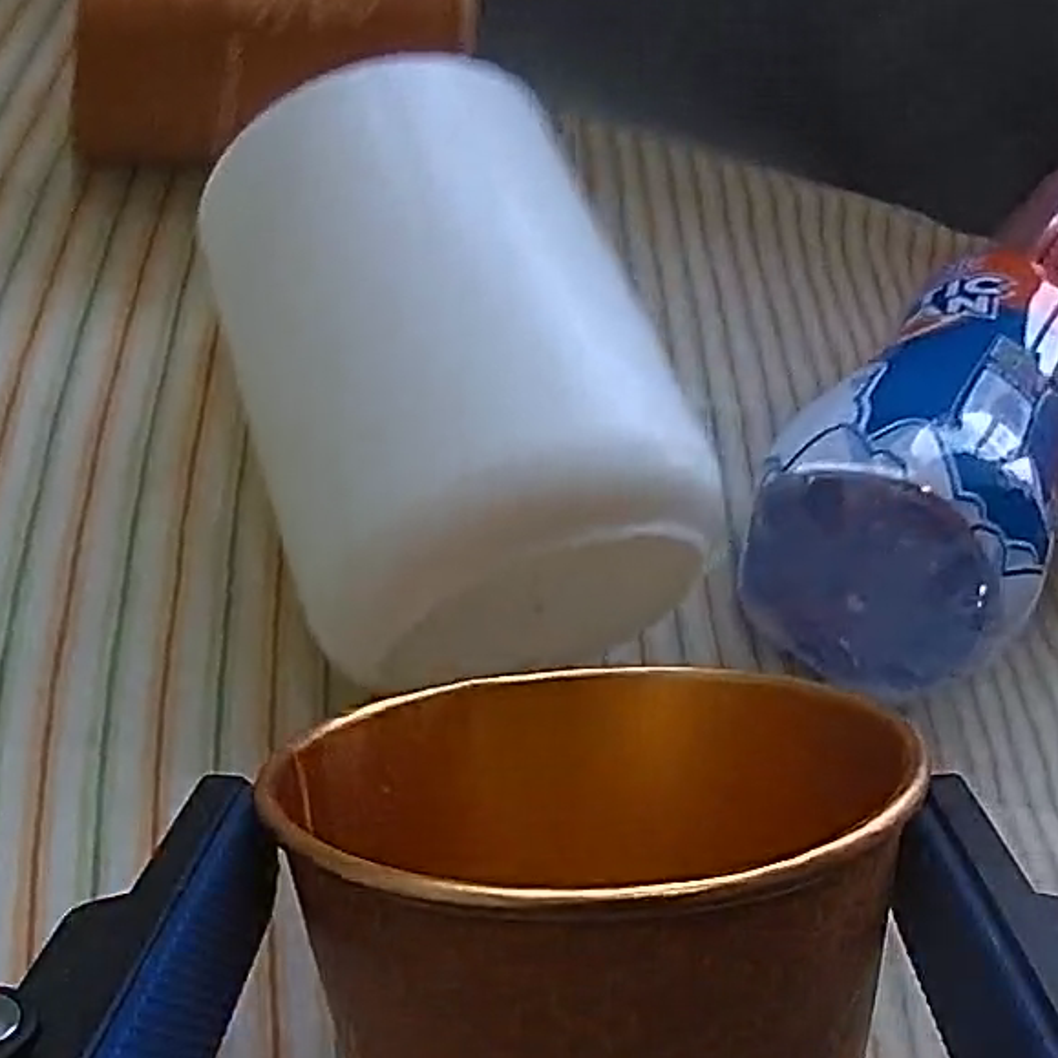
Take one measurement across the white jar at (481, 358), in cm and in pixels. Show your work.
Real size ≈ 6.7 cm
Opposite edges: (251, 435), (639, 306)
Size in the image = sqrt((639 - 251)^2 + (435 - 306)^2) = 409 px
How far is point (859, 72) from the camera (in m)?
0.402
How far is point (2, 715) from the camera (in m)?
0.160
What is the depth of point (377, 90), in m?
0.182
